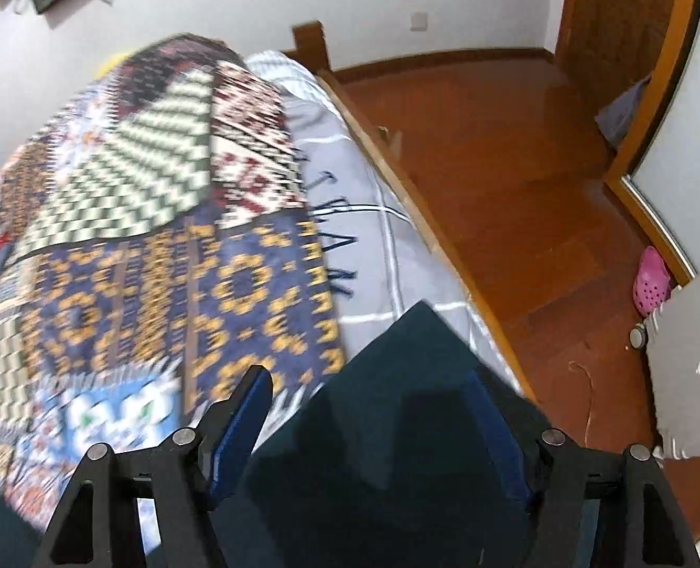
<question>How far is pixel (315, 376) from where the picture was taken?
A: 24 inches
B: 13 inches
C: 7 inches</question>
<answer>C</answer>
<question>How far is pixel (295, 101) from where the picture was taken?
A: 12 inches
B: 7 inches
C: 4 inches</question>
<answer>A</answer>
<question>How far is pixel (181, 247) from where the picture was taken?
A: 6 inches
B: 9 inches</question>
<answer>B</answer>
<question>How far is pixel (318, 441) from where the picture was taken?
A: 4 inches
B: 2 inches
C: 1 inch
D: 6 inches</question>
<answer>D</answer>
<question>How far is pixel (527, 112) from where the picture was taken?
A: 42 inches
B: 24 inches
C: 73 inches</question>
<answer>A</answer>
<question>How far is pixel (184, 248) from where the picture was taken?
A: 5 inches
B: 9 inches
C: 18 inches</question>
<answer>B</answer>
